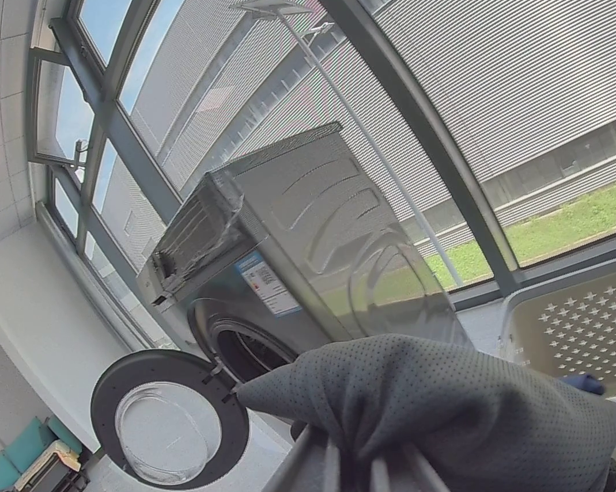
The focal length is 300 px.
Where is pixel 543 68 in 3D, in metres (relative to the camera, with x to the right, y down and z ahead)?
(0.677, -0.538, 0.634)

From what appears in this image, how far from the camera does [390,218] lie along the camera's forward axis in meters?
0.676

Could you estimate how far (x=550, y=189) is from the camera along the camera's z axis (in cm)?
79.3

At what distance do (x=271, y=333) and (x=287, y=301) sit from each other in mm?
121

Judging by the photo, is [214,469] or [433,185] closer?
[214,469]

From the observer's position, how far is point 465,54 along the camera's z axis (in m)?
0.739

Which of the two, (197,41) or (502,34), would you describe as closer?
(502,34)

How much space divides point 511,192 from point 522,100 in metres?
0.312

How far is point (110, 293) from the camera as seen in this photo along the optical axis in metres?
3.667

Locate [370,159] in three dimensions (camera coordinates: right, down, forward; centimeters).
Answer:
(22.4, -32.0, 106.0)

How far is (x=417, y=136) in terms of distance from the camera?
2.689 feet

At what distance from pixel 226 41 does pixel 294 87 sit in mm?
412

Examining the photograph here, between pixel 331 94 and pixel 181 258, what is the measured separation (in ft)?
2.632

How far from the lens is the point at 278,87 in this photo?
1.122m

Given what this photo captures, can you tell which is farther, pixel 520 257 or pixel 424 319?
pixel 520 257

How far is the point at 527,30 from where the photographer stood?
606 millimetres

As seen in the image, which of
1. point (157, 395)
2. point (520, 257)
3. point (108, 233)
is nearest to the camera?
point (157, 395)

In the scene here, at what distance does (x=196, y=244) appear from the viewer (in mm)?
486

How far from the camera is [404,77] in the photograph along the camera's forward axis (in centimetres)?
77.1

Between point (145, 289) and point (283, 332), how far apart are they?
0.486 meters

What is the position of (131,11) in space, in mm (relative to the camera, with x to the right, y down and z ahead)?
(-988, -1247, 1241)

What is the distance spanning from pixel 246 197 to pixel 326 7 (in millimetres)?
728

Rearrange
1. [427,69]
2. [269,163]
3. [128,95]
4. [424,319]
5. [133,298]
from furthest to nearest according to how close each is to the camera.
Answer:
1. [133,298]
2. [128,95]
3. [427,69]
4. [424,319]
5. [269,163]
